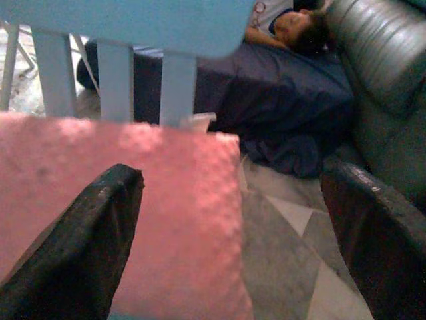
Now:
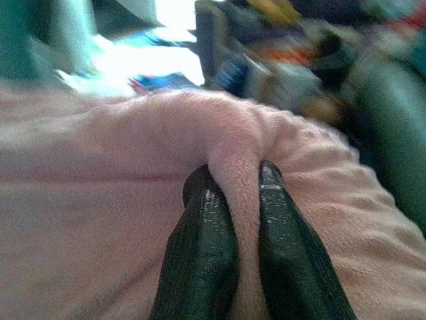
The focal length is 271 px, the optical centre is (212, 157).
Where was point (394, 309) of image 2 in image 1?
out of view
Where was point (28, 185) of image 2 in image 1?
out of view
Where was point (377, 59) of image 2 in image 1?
out of view
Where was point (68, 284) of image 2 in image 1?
out of view
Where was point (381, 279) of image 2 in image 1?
out of view
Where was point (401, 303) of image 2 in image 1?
out of view
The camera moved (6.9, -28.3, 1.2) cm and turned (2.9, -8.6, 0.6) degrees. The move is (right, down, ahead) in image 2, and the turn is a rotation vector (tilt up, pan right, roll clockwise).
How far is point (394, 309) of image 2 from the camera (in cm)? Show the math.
Same point in image 1: out of view, so can't triangulate
Depth by eye ≈ 7.8 cm
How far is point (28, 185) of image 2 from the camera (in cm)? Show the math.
Same point in image 1: out of view, so can't triangulate
Depth by eye ≈ 10.7 cm
